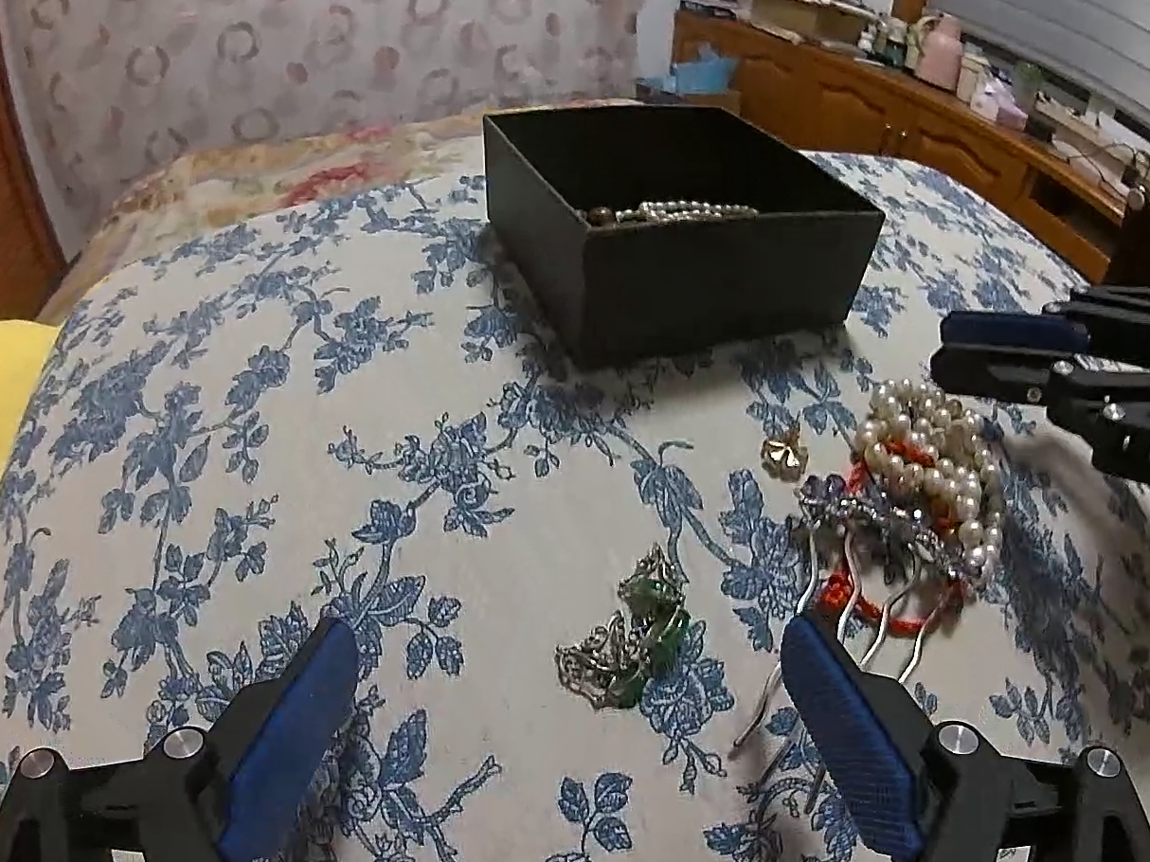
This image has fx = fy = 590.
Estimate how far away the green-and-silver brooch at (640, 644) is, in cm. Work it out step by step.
Actual span ~ 1.9 cm
Opposite edges: (612, 617), (668, 670)
Apparent span = sqrt((668 - 612)**2 + (670 - 617)**2) = 77 px
Depth = focal length * actual span / apparent span = 590 * 1.9 / 77 = 14.6 cm
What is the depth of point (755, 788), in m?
0.116
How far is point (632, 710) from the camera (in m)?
0.129
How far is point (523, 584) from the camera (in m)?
0.150
